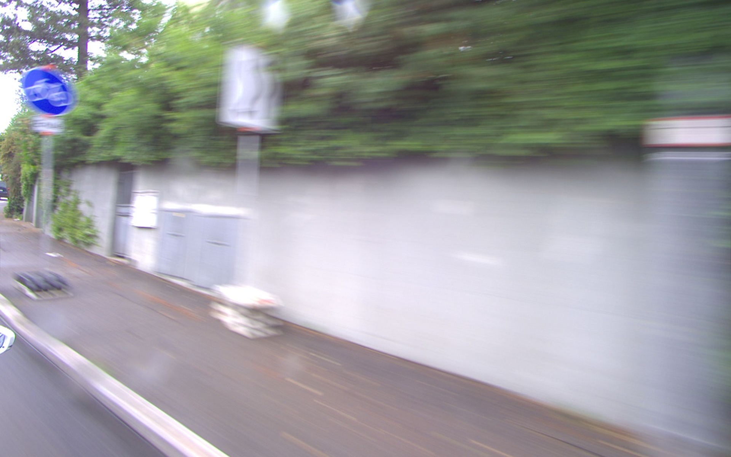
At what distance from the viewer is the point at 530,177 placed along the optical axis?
3612 mm

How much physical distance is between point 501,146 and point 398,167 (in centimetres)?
126

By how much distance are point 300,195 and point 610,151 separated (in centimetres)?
364

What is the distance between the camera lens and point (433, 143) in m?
3.97

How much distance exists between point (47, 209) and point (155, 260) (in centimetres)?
757

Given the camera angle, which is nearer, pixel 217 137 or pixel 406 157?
pixel 406 157

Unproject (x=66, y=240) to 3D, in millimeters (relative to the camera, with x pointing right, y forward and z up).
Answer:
(-8635, 10774, -60)

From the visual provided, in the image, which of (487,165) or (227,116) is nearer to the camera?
(487,165)

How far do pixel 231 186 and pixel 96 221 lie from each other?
567cm

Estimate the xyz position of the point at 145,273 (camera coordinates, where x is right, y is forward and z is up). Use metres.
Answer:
(-4.44, 7.52, -0.67)

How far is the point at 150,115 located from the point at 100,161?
14.6 ft

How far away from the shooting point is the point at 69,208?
35.2 feet

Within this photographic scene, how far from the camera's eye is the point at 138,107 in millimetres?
6614

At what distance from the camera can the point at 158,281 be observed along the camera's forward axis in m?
6.97

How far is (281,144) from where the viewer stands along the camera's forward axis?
5074 millimetres

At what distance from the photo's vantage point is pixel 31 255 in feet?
27.3

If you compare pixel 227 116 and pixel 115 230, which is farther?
pixel 115 230

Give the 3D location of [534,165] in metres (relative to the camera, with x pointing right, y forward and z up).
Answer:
(1.61, 3.60, 0.67)

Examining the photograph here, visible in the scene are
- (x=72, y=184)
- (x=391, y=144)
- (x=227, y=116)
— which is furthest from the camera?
(x=72, y=184)

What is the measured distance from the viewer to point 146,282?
6786 mm

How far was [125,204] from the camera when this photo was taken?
29.1ft

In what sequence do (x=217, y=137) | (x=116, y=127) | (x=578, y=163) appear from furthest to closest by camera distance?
(x=116, y=127) > (x=217, y=137) > (x=578, y=163)

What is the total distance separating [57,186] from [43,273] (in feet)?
21.9
